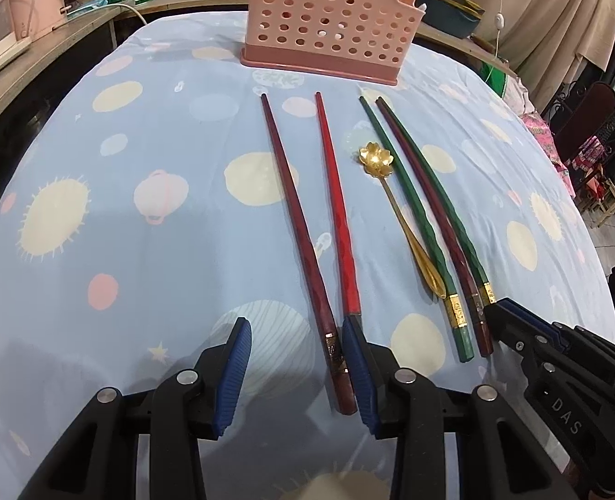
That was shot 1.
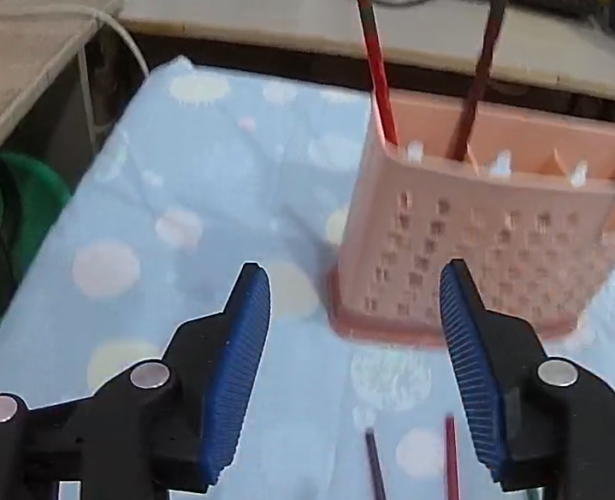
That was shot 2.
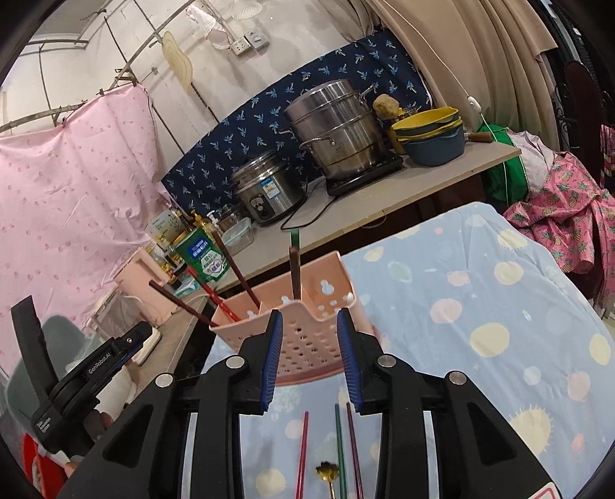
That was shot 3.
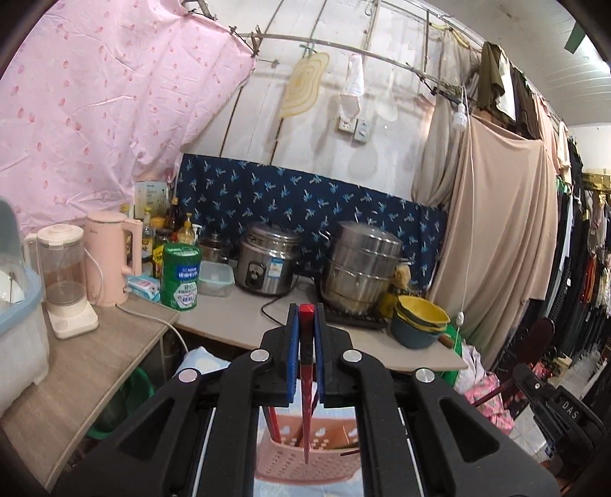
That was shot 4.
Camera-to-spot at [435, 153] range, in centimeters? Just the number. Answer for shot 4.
108.2
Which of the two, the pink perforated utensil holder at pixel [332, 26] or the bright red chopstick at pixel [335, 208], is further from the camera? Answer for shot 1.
pink perforated utensil holder
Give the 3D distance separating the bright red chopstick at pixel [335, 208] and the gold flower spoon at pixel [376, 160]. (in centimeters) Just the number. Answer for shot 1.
5.6
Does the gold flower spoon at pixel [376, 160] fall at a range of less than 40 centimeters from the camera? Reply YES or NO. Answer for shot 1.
YES
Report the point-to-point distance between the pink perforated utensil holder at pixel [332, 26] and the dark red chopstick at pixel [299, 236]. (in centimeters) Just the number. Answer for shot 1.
22.3
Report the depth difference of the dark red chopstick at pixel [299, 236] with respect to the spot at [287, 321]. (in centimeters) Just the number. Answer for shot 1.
2.2
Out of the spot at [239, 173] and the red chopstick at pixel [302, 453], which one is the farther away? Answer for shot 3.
spot at [239, 173]
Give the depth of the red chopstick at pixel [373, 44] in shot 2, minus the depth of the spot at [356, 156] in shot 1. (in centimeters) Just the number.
5.6
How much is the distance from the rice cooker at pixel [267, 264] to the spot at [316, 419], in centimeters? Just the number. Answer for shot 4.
63.2
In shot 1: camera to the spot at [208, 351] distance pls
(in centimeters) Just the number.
9.1
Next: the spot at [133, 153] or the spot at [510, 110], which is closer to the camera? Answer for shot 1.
spot at [133, 153]
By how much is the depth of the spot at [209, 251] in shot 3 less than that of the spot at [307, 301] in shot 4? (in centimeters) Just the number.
21.4
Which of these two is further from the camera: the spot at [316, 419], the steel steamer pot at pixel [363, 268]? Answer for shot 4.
steel steamer pot at pixel [363, 268]
